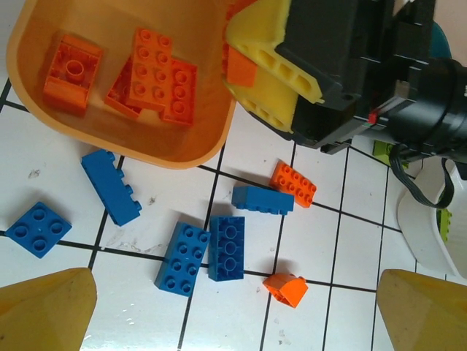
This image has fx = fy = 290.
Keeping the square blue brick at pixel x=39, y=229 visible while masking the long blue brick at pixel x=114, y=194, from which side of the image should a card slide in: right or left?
right
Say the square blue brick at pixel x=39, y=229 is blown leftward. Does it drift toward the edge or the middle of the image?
the edge
